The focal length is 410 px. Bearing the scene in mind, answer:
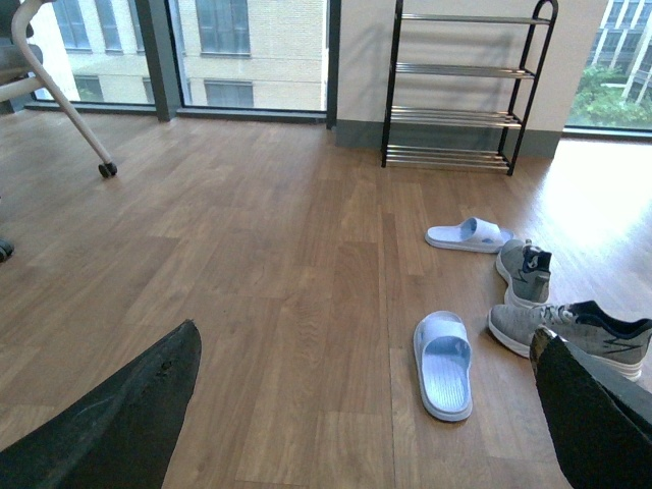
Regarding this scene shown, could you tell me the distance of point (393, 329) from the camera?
0.836m

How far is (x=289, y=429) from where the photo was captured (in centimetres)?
64.4

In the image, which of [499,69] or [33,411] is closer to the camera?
[33,411]

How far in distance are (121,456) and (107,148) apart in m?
2.000

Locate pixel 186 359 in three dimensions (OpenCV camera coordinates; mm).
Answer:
(-31, 25, 92)

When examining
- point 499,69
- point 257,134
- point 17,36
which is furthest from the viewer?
point 257,134

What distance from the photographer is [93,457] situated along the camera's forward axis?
0.064m

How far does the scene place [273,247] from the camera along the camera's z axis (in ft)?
3.583

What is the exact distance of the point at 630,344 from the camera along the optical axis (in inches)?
27.00

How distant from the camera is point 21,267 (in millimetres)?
1004

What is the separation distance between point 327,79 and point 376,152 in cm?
50.5

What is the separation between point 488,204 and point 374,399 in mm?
885

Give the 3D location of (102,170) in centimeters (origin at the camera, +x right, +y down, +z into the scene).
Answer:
(-80.7, -28.8, 145.8)

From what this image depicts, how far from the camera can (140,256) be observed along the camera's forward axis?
3.449 feet

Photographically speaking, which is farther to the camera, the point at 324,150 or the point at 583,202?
the point at 324,150

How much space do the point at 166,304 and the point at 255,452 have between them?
1.366ft

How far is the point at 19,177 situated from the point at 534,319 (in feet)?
5.723

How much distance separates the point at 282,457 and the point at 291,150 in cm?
139.2

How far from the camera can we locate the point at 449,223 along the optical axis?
3.988ft

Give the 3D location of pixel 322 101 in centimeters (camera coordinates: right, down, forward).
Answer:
(-1.7, -75.8, 206.5)

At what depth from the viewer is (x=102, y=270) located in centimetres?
99.3

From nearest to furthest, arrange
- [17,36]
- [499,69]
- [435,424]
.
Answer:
[435,424]
[17,36]
[499,69]

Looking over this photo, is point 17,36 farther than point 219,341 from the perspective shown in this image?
Yes
